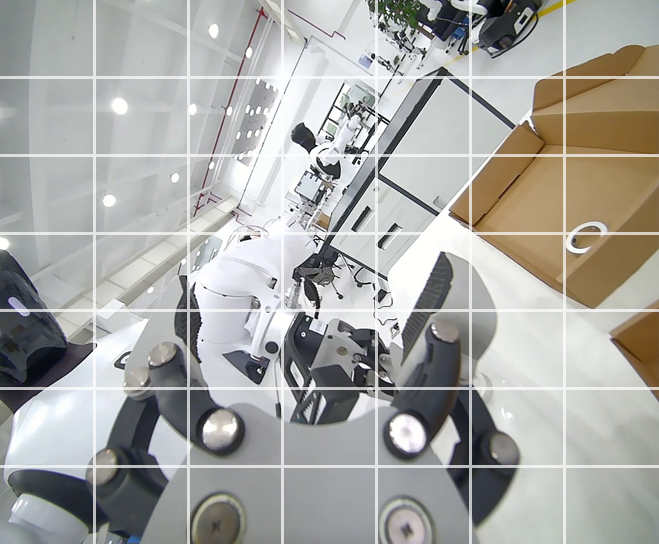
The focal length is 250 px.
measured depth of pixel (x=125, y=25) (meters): 2.90
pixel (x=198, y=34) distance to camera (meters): 3.98
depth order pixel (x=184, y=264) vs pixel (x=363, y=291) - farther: pixel (x=184, y=264)
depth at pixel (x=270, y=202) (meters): 6.39
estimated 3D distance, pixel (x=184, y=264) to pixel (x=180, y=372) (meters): 7.09
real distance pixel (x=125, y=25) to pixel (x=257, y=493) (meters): 4.85
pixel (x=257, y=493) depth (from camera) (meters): 0.05
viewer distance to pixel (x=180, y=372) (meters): 0.07
